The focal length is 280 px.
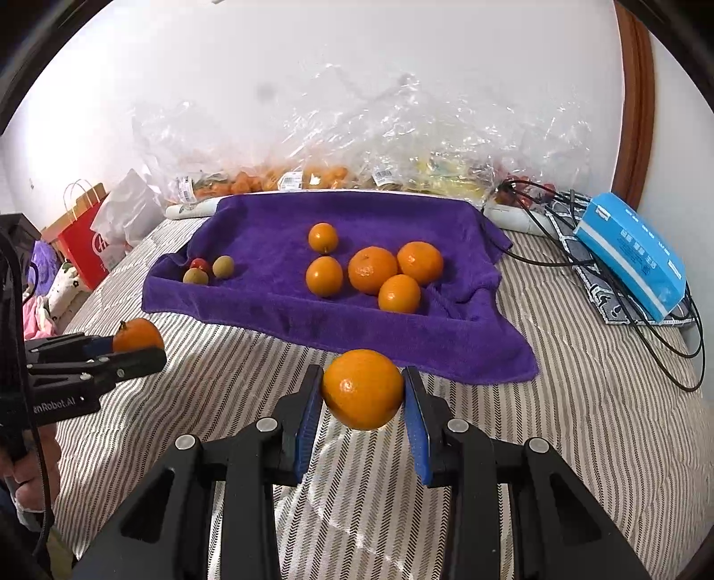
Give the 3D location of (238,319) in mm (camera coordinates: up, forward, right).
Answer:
(-14, 220, -107)

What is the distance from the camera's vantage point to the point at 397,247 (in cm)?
28.8

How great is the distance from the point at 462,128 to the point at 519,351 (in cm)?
32.5

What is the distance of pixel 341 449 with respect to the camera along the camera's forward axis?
0.494 ft

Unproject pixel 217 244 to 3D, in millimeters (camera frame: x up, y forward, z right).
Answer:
(78, 318, -191)

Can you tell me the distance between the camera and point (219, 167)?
1.464 ft

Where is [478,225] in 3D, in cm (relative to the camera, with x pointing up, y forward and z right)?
(8.2, 26.4, 12.1)

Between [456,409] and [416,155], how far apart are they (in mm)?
342

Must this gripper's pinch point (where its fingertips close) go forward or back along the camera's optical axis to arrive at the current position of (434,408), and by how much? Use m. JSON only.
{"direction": "back", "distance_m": 0.042}

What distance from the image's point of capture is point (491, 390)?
0.559 feet

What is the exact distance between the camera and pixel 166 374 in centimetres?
19.2

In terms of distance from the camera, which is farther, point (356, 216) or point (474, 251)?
point (356, 216)

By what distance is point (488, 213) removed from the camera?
0.304m

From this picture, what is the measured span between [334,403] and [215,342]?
166 mm

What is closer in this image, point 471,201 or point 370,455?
point 370,455

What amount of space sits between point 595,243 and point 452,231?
0.179 metres

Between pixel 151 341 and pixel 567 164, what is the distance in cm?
61.3

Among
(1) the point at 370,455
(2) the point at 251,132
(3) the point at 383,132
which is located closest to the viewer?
(1) the point at 370,455

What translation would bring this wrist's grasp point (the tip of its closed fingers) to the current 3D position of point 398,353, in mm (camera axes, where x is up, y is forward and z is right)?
(2, 58, 23)

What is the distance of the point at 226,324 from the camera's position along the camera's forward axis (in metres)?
0.228

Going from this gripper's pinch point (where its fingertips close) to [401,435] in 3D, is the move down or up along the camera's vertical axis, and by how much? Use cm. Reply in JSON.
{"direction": "down", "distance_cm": 4.5}

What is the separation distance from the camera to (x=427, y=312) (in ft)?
0.705

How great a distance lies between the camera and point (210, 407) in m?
0.172

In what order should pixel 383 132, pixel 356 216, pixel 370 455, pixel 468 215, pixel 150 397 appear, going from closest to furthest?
pixel 370 455, pixel 150 397, pixel 468 215, pixel 356 216, pixel 383 132

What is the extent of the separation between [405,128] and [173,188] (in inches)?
17.05

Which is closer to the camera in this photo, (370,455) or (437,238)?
(370,455)

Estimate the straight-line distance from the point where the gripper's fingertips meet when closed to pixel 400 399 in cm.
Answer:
2.7
